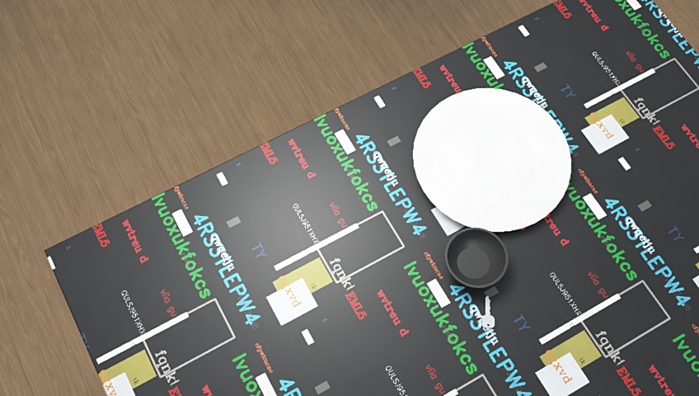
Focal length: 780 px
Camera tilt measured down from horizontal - 68°
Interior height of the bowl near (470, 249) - 0.028 m
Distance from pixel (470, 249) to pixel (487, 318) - 0.105 m
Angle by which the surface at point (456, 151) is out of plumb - 90°
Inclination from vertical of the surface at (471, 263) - 90°
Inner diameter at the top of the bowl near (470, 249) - 0.084 m
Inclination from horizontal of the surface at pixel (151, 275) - 0°
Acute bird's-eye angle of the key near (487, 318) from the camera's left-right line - 87°
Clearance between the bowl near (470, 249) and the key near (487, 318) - 0.019 m
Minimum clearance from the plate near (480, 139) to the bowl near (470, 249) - 0.010 m
